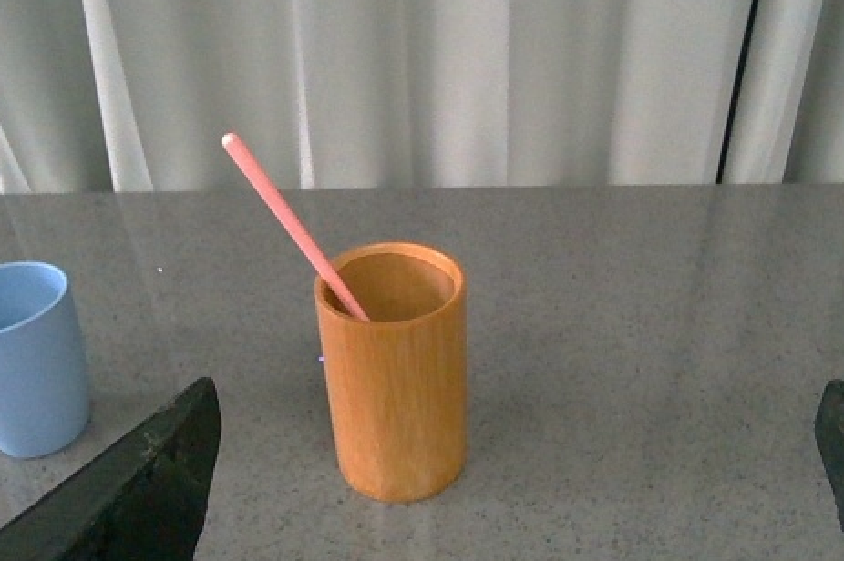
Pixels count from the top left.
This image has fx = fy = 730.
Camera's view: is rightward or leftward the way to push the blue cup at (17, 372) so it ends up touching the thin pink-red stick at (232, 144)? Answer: Rightward
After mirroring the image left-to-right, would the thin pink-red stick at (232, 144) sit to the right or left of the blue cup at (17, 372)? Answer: Left
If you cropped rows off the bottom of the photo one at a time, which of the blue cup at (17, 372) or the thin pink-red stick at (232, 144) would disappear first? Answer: The blue cup
